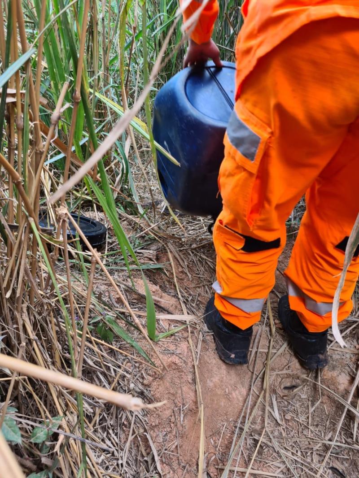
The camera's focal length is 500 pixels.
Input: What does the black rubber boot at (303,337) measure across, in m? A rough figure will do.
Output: 0.1 metres
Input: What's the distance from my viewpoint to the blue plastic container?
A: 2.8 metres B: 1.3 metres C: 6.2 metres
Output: B
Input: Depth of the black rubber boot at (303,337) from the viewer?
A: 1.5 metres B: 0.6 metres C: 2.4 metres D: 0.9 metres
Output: A
